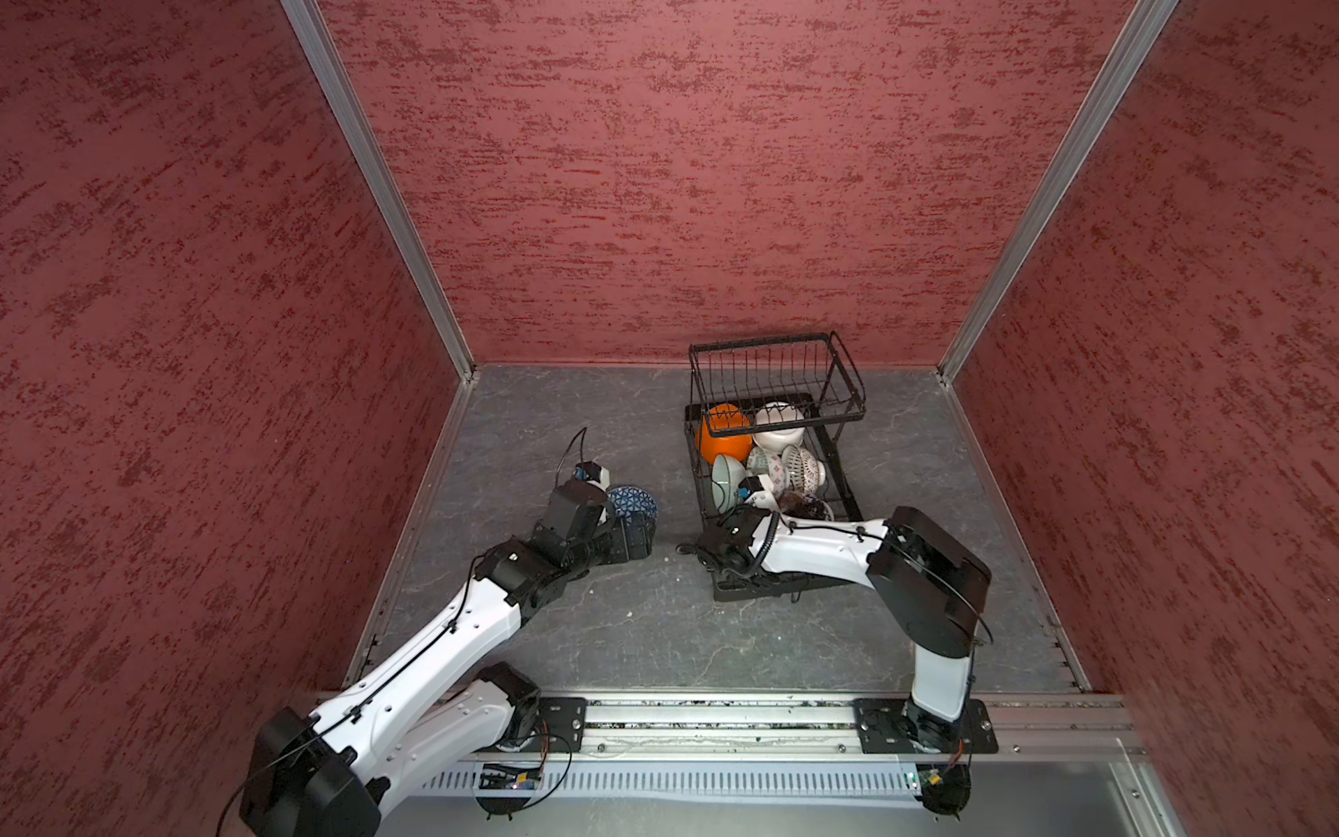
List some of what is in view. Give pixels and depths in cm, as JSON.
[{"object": "white lattice patterned bowl", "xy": [803, 473], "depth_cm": 92.2}, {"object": "orange square bowl", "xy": [740, 448], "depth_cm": 101.2}, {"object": "black wire dish rack", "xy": [740, 390], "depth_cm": 92.7}, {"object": "perforated cable duct", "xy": [890, 778], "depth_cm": 71.8}, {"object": "aluminium base rail", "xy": [617, 725], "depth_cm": 76.4}]
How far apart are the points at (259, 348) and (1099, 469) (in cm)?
126.1
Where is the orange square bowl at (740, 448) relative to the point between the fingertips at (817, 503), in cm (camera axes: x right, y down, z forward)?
-11.4, -8.3, 15.9
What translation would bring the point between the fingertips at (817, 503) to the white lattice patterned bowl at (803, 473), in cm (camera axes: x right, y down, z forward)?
-0.8, -4.3, 6.9
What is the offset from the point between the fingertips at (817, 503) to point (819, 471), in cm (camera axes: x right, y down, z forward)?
2.9, -4.3, 9.7
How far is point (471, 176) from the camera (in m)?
0.913
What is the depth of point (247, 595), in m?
0.648
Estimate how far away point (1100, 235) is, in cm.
83.0
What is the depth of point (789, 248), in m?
1.020
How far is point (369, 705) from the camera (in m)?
0.428
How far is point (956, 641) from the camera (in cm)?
49.2
